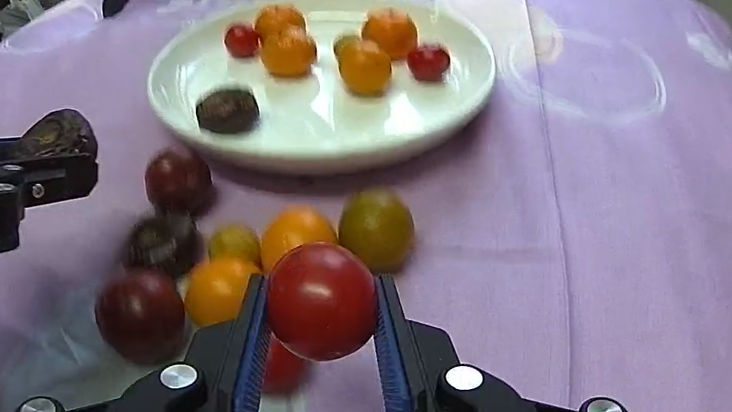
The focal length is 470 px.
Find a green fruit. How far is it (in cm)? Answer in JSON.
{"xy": [376, 228], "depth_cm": 21.3}
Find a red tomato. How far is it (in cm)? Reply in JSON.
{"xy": [322, 301], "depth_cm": 10.5}
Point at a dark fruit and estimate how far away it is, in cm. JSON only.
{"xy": [62, 131], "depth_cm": 18.8}
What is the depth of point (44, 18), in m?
0.544
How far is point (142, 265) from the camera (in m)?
0.220
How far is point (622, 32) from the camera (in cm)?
38.6
